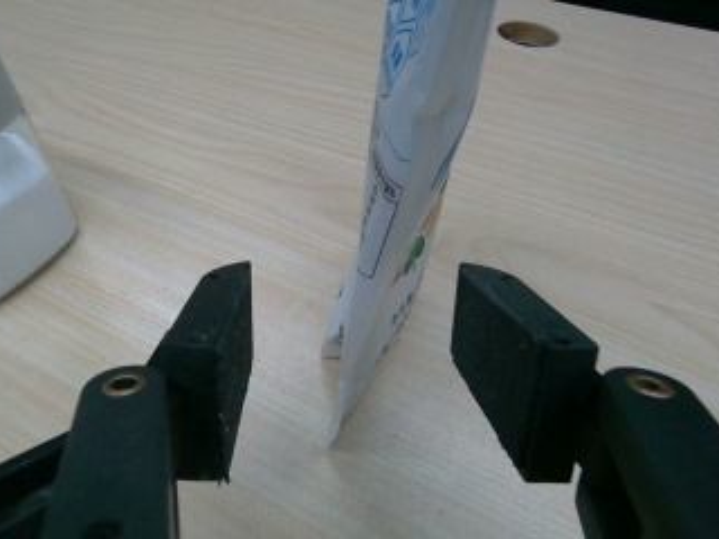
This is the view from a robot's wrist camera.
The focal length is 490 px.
Taking depth into account, the surface at (x=131, y=176) and the surface at (x=117, y=160) are two centimetres apart.
The actual distance between the surface at (x=589, y=90) and the surface at (x=1, y=39) is close to forty-four centimetres.
Comparing the surface at (x=219, y=194) and the surface at (x=531, y=515), the more distant object is the surface at (x=219, y=194).
By my estimate, the surface at (x=1, y=39) is thirty-five centimetres from the camera.
Between the surface at (x=131, y=176) and the surface at (x=589, y=90), the one that lies farther from the camera is the surface at (x=589, y=90).
